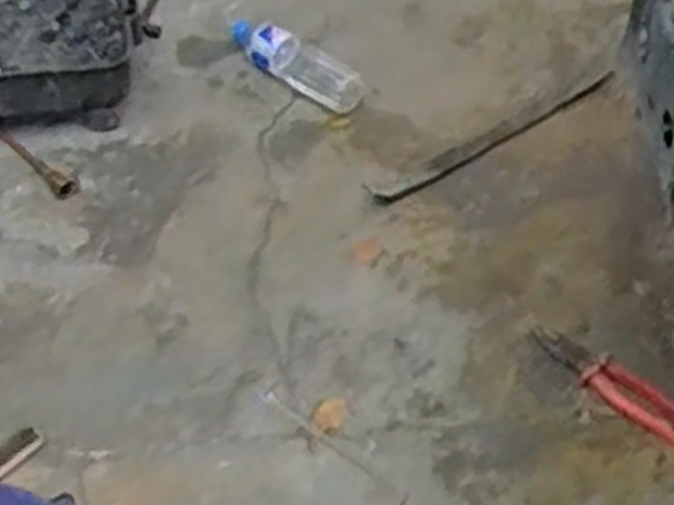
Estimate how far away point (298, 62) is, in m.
1.466
